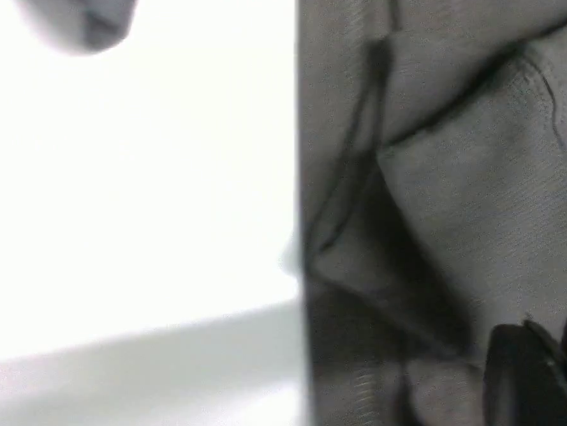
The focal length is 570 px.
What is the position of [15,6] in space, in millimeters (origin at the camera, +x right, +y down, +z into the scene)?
(-73, -57, 168)

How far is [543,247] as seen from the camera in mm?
200

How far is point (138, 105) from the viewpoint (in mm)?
178

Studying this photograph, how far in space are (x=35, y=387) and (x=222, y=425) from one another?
60 mm

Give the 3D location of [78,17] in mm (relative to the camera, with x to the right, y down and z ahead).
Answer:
(-58, -55, 172)

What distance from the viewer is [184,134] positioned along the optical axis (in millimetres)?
181

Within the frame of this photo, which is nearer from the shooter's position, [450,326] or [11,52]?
[11,52]

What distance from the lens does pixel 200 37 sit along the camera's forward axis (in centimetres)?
17.8

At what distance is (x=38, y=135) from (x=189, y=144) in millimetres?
42

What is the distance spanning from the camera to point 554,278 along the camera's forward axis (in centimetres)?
20.5

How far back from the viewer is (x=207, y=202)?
0.186 meters

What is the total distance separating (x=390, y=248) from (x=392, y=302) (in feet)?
0.065

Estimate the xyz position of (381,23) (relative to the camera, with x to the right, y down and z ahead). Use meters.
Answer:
(0.032, -0.061, 0.185)

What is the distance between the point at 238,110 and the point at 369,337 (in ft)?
0.299

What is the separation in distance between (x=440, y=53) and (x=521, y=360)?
12.4cm

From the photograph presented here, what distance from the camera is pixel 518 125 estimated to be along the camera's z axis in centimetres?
19.2

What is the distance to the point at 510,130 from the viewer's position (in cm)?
19.2

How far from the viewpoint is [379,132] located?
19.1 centimetres

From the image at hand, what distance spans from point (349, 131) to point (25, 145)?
97mm
